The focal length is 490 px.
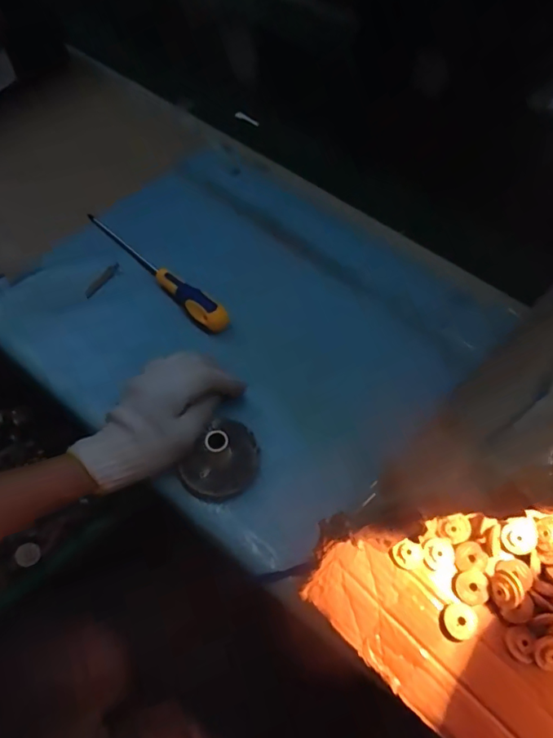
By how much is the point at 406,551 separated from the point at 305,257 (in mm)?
407

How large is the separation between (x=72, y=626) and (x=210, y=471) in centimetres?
25.3

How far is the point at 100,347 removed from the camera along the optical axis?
56.3cm

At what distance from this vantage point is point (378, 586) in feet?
1.386

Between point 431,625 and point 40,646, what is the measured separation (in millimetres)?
404

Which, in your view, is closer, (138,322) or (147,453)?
(147,453)

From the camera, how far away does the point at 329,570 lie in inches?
16.74

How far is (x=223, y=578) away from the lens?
59.4 centimetres

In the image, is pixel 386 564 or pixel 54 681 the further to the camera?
pixel 54 681

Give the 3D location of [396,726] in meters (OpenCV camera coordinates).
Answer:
(0.134, 0.398, 0.551)

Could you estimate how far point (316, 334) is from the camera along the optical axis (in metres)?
0.671

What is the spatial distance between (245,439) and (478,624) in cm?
25.4

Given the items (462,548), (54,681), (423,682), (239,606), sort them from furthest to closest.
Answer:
1. (239,606)
2. (54,681)
3. (462,548)
4. (423,682)

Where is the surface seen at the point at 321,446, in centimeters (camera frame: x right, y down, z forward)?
(6.4, 11.1, 70.5)

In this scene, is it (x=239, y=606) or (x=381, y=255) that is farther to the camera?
(x=381, y=255)

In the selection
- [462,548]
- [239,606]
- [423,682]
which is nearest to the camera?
[423,682]

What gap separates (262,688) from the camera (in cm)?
55.4

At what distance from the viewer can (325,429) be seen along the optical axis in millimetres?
705

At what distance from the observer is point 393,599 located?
41.9 cm

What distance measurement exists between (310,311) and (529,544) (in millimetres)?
373

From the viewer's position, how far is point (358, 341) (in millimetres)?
685

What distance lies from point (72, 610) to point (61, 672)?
0.257 ft

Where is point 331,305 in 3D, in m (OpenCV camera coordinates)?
(0.074, -0.085, 0.668)
